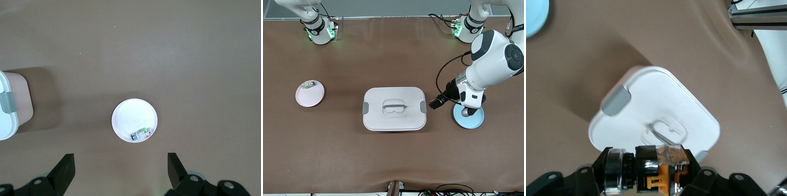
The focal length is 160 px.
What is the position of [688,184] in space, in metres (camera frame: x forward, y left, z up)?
(0.091, -0.018, -0.049)

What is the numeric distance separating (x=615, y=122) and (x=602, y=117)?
2.9cm

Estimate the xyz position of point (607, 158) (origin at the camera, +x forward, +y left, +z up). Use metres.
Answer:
(0.129, 0.041, -0.048)

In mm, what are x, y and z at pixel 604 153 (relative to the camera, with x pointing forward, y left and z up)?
(140, 48, -48)

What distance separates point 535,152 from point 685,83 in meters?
0.510

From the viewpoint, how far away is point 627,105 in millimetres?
329

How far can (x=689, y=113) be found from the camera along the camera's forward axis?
394 millimetres

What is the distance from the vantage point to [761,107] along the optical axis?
2.356 feet

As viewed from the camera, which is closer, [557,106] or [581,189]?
[581,189]

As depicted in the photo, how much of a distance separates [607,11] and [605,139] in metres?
0.303

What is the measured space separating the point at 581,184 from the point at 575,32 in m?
0.388

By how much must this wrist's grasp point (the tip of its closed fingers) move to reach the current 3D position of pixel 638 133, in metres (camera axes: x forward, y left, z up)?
(0.205, 0.034, -0.017)

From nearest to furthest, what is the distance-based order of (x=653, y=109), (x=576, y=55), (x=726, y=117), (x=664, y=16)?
(x=653, y=109)
(x=576, y=55)
(x=664, y=16)
(x=726, y=117)

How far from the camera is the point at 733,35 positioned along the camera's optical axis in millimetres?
508

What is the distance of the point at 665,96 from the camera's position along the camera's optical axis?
1.153 feet

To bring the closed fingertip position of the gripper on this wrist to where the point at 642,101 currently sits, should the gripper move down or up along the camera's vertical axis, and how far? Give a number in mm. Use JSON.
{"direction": "up", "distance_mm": 59}

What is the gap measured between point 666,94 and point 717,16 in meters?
0.315

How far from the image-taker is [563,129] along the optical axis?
0.467 meters

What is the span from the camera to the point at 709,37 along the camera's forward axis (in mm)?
494

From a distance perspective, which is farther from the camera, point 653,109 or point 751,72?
point 751,72

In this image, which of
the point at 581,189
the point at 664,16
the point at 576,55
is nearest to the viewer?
the point at 581,189

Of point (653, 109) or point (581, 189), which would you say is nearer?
point (581, 189)

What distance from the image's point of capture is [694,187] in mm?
88

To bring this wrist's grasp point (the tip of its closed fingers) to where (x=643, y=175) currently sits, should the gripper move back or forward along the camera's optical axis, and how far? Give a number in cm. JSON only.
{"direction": "back", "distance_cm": 4.6}

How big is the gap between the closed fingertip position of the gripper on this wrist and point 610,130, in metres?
0.199

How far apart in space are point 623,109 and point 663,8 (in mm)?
292

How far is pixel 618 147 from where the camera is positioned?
0.366 m
